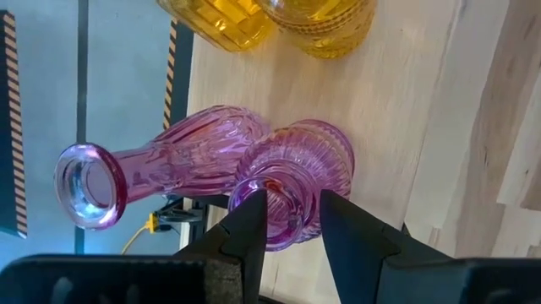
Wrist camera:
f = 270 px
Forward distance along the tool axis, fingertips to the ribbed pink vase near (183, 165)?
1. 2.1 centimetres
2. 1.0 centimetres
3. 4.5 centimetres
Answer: 3
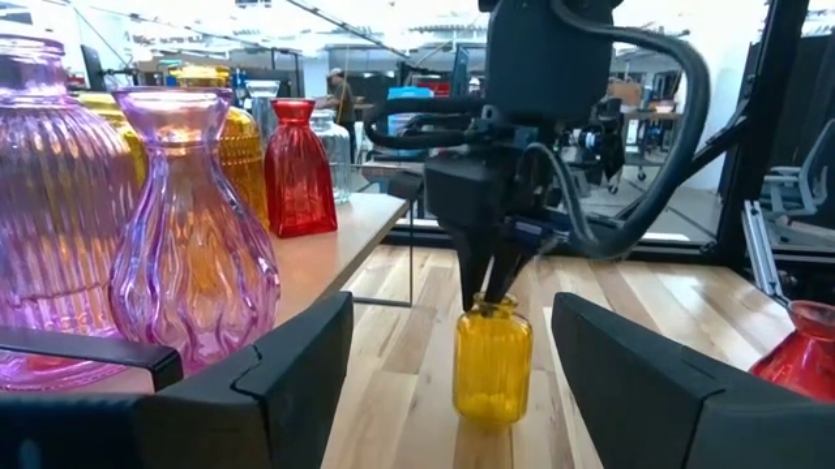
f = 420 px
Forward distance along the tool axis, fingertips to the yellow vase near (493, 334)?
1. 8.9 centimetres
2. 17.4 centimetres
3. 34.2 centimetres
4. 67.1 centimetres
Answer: 2
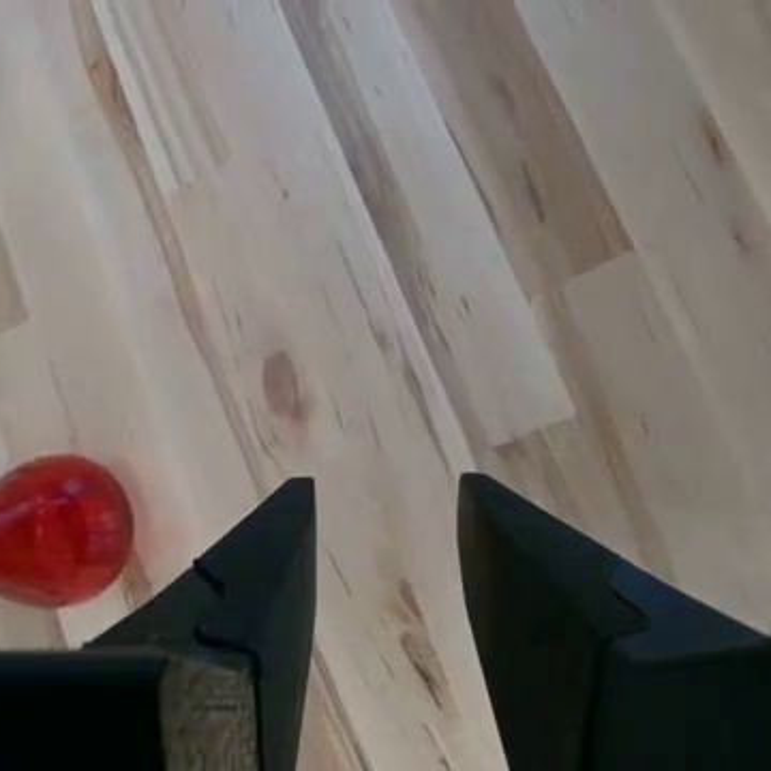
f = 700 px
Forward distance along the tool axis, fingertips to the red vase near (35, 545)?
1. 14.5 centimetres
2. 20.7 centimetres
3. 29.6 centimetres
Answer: 1
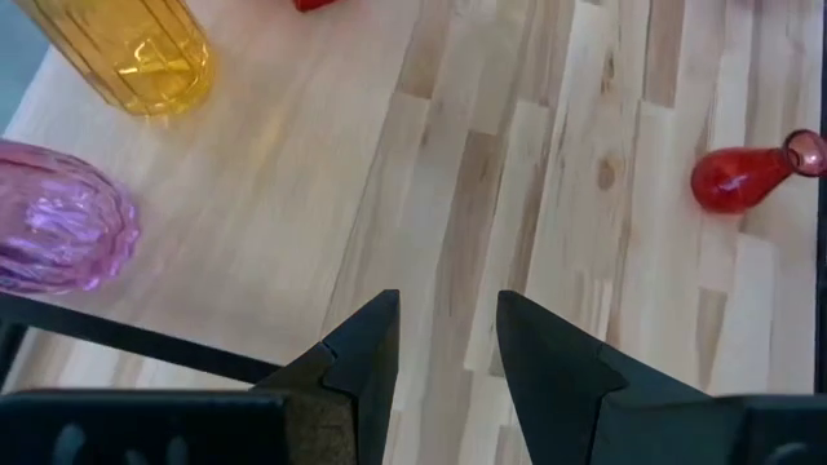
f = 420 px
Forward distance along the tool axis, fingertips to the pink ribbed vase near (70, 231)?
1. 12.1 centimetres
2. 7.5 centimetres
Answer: 2
